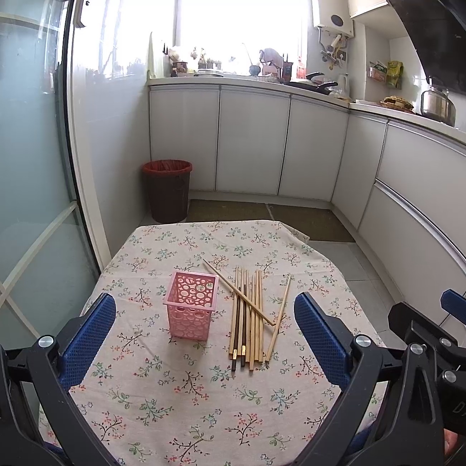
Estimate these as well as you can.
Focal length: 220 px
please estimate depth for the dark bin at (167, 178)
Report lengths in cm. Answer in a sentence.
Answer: In camera coordinates, the dark bin at (167, 178) has a depth of 103.3 centimetres.
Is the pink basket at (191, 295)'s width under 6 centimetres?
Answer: No.
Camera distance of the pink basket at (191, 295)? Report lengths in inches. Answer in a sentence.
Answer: From the viewpoint of this photo, the pink basket at (191, 295) is 15.4 inches away.
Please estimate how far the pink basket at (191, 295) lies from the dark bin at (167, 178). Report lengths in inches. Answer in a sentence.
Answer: The actual distance between the pink basket at (191, 295) and the dark bin at (167, 178) is close to 30.0 inches.
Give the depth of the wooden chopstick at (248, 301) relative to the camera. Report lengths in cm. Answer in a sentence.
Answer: From where the picture was taken, the wooden chopstick at (248, 301) is about 42.7 centimetres away.
